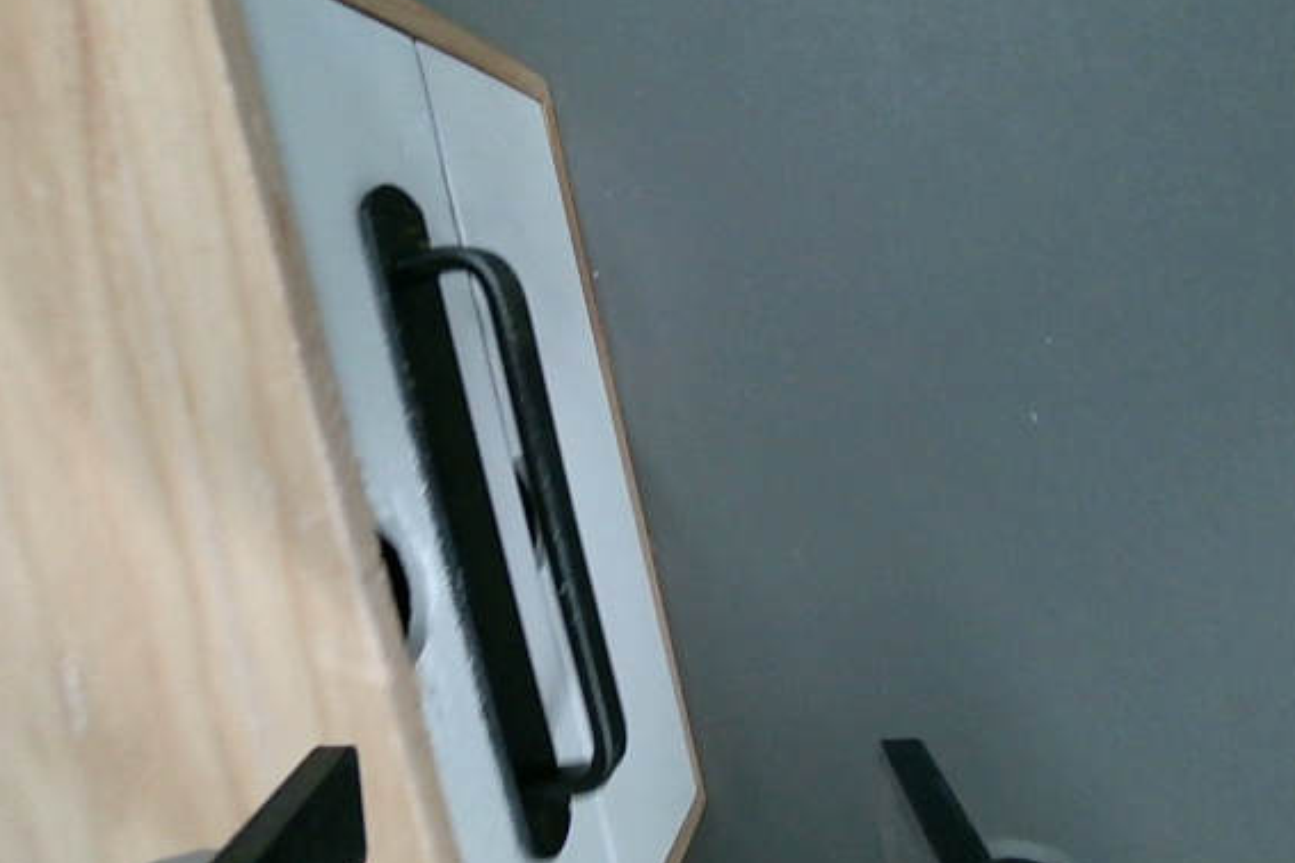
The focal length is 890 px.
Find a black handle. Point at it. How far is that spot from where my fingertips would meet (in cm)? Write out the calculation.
Where the fingertips would meet: at (623, 801), depth ≈ 16.4 cm
Black handle: at (414, 268), depth ≈ 24.9 cm
Forward = object depth - fingertip depth = 24.9 - 16.4 = 8.5 cm
Right of the fingertips ≈ -6.4 cm
Down from the fingertips ≈ -11.8 cm
Distance = √(forward² + right² + down²) = √(8.5² + (-6.4)² + (-11.8)²) = 15.9 cm
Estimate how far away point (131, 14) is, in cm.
20.1
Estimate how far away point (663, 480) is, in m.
0.415
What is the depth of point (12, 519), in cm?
23.8
